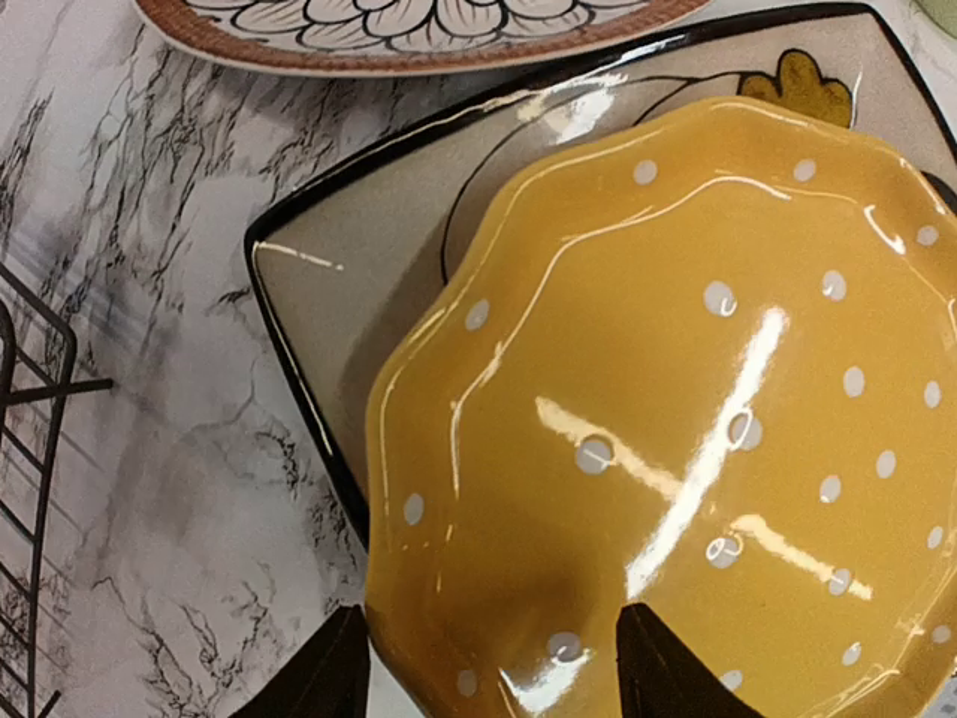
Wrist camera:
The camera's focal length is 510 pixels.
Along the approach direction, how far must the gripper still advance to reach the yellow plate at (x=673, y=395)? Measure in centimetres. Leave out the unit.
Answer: 3.2
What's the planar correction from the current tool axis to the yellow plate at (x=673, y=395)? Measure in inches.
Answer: right: 1.6, up: 1.5
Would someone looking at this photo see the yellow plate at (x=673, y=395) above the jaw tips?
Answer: yes
